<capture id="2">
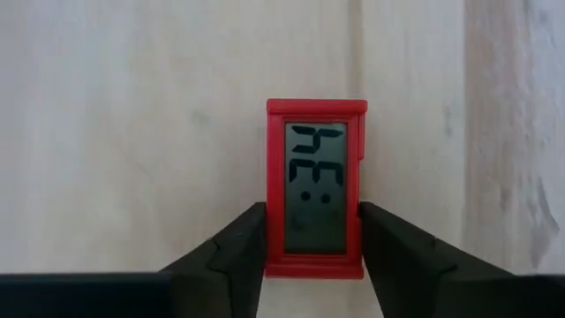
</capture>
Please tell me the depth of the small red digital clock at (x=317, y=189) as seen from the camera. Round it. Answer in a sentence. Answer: I'd estimate 0.10m.
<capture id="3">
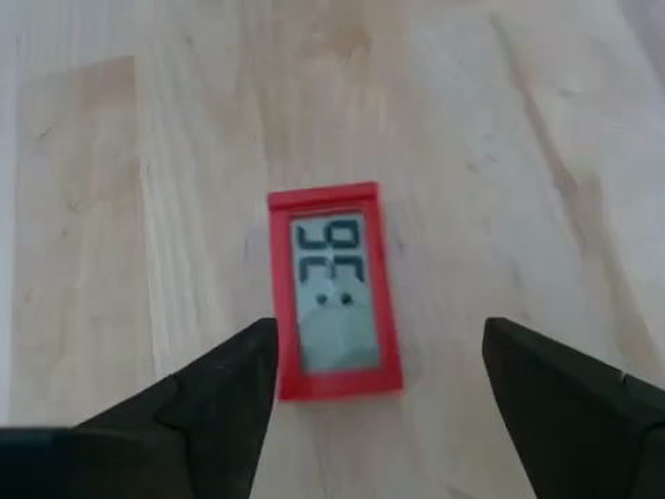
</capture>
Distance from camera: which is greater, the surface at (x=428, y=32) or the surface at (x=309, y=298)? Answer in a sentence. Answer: That would be the surface at (x=428, y=32).
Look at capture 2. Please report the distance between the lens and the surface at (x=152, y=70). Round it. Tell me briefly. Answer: Roughly 0.12m from the viewpoint.
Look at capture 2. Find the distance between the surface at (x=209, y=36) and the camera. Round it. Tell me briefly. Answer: 0.12m or so.
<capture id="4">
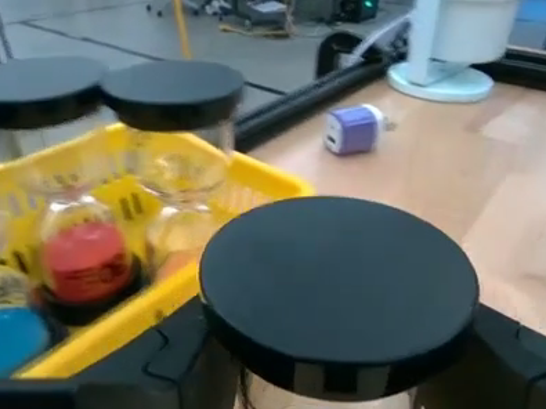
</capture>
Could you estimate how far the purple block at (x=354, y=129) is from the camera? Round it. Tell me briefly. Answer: Looks like 0.31m.
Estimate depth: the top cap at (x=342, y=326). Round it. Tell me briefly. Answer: 0.07m from the camera.
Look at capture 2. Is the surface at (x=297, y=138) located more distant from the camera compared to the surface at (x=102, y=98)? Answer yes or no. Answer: No.
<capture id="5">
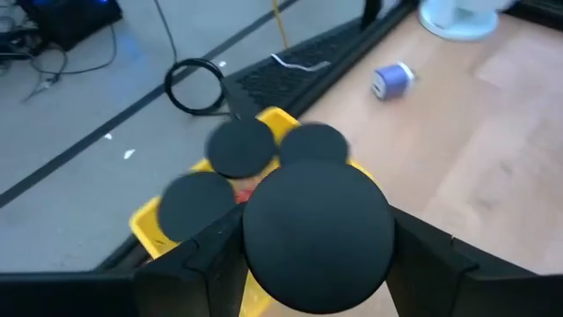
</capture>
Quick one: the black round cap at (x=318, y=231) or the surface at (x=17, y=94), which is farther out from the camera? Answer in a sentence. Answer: I'd go with the surface at (x=17, y=94).
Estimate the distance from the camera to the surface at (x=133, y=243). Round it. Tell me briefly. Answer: Around 0.24m.
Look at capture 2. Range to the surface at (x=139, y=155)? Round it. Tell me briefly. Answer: 0.12m from the camera.
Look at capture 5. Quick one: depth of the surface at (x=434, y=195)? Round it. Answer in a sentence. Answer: I'd estimate 0.27m.
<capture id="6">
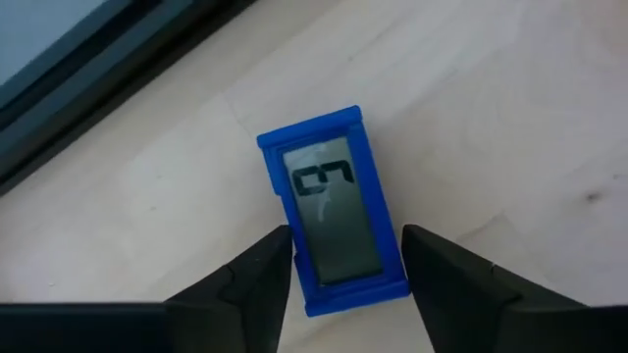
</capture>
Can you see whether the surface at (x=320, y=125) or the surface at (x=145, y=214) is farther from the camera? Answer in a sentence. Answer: The surface at (x=145, y=214), it's more distant.
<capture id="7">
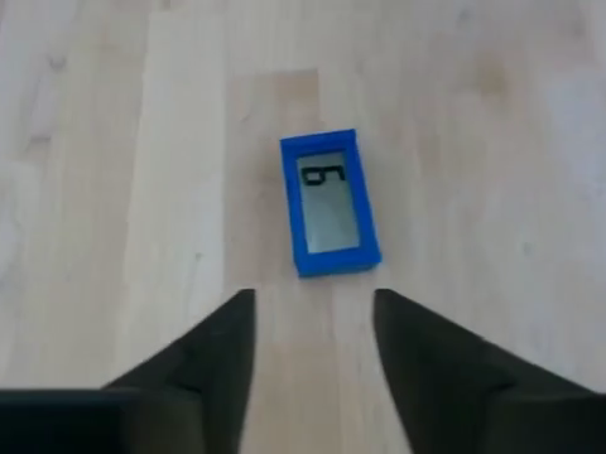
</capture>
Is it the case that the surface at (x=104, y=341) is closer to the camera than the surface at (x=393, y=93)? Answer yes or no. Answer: Yes.
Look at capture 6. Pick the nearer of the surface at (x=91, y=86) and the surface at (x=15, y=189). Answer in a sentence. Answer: That's the surface at (x=91, y=86).
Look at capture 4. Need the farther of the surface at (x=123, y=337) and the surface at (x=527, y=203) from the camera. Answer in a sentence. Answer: It's the surface at (x=527, y=203).
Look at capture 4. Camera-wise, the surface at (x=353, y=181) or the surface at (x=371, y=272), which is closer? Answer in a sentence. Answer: Pretty sure it's the surface at (x=371, y=272).
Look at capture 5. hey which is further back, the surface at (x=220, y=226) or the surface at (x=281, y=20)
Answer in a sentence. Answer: The surface at (x=281, y=20) is the farther one.
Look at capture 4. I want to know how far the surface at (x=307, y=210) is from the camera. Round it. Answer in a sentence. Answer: That's 0.10m.
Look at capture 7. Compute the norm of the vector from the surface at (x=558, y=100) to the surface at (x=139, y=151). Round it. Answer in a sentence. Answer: I get 0.20m.
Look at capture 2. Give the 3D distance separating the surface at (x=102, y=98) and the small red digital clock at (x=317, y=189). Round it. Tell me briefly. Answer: roughly 0.10m
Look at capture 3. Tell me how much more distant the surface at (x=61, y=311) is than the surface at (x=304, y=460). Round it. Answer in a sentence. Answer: The gap is 0.02m.
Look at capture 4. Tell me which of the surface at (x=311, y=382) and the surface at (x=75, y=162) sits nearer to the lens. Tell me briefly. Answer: Going with the surface at (x=311, y=382).
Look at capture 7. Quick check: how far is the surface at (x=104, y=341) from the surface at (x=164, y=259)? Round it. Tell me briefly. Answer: About 0.04m.
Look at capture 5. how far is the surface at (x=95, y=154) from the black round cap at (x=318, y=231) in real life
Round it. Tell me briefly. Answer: Close to 1.63m.
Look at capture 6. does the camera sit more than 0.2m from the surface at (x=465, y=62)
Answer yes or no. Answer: No.
